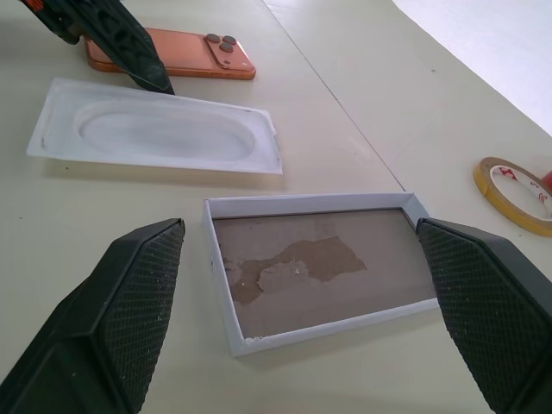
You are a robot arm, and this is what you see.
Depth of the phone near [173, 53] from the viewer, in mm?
Approximately 344 mm.
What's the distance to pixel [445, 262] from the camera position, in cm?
Maybe 8.5 cm.
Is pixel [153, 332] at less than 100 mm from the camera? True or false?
True
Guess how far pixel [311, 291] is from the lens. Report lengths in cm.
Maybe 21.5 cm.
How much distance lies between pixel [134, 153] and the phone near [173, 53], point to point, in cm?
About 15.2 cm, straight-line.
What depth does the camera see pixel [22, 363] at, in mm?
52 mm, roughly.
